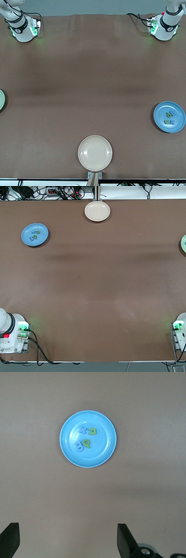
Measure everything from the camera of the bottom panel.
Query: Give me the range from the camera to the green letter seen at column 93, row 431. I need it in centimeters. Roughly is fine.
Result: 60 cm
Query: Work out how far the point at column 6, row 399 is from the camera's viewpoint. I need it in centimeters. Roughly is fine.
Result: 59 cm
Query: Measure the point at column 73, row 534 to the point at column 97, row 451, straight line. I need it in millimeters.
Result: 350 mm
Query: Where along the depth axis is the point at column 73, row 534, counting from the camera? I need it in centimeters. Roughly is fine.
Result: 66 cm
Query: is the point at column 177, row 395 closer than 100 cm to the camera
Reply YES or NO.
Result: YES
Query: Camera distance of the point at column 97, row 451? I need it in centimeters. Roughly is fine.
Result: 61 cm
